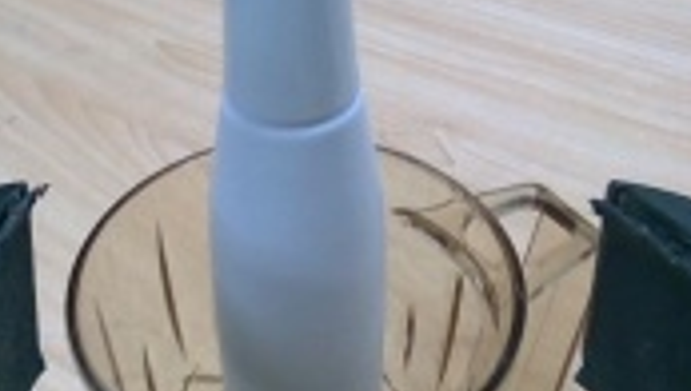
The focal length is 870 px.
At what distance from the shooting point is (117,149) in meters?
0.334

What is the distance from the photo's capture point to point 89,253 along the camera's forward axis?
0.152m

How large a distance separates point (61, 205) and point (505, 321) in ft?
0.696

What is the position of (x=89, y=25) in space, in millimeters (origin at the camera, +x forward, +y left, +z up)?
(407, 124, 82)

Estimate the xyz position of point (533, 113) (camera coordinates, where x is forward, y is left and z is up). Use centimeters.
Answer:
(34.9, -7.2, 3.2)

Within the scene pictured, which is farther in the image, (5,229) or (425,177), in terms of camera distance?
(425,177)

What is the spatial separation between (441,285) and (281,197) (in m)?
0.059

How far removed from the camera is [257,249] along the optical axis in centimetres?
12.6

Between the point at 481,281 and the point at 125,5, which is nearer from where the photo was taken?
the point at 481,281

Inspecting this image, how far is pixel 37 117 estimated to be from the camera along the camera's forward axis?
0.351 metres

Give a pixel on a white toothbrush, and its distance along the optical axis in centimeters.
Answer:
(293, 85), 11.5 centimeters

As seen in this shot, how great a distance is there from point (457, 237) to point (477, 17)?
0.853ft

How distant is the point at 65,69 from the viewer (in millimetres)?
379

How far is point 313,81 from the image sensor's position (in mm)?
115

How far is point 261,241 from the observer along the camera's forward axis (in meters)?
0.125

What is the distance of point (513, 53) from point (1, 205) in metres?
0.319

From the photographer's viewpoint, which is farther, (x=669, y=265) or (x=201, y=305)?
(x=201, y=305)

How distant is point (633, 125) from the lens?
1.126ft
